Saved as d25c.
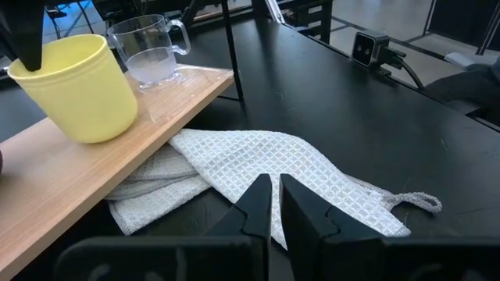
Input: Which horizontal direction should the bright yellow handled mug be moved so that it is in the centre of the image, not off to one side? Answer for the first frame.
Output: right
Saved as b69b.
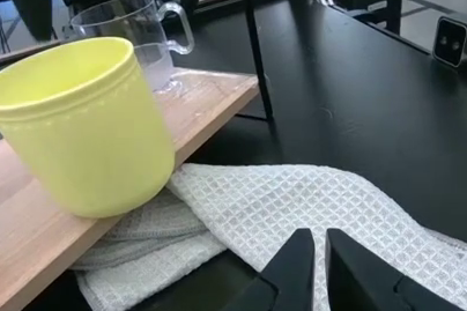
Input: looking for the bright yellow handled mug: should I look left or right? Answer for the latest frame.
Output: left
